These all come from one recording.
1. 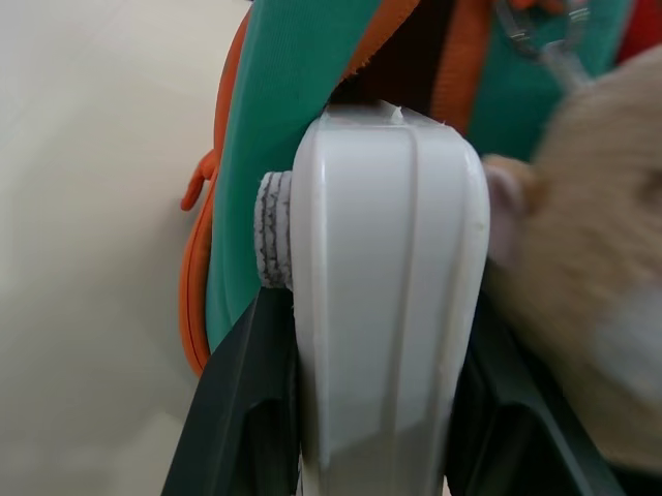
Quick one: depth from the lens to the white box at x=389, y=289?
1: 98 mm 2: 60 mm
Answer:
2
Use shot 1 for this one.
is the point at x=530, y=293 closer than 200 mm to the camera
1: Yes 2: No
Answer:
1
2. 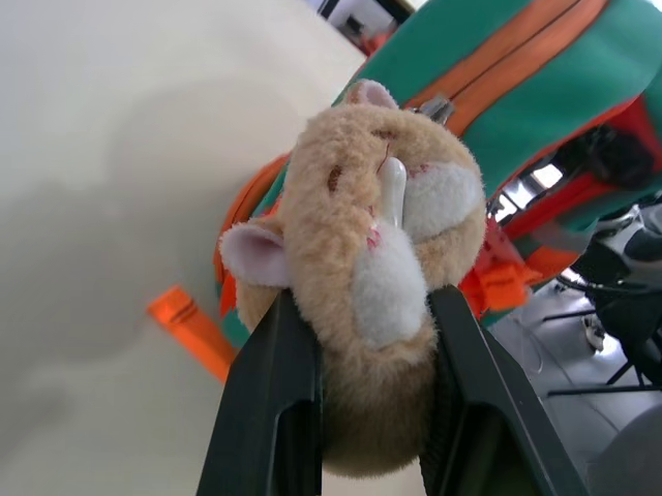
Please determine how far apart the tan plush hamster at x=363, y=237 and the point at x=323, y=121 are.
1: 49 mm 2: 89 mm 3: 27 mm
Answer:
3
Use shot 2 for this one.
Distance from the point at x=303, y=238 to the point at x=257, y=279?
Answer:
12 mm
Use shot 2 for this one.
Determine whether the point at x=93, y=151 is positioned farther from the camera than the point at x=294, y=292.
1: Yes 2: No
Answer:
1
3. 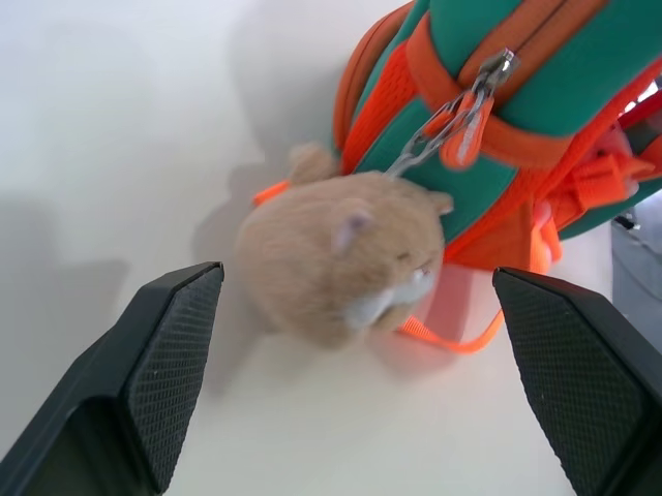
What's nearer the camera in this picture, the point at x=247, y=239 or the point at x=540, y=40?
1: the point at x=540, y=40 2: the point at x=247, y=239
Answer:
1
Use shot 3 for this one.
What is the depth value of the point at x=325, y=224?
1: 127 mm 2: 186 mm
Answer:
1
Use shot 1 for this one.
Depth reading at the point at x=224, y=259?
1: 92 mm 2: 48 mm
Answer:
1
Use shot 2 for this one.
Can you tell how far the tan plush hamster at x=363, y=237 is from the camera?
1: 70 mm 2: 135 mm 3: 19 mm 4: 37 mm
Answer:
1
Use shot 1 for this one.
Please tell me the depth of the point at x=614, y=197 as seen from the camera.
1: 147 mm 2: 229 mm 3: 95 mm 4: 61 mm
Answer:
4
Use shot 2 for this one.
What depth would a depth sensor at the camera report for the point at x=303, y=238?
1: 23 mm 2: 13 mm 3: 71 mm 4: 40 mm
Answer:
3
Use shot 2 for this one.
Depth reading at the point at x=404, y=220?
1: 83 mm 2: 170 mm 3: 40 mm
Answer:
1
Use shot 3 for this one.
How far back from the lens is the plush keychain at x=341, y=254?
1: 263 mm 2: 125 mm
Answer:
2
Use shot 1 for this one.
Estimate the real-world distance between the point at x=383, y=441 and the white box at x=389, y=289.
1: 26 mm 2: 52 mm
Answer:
1
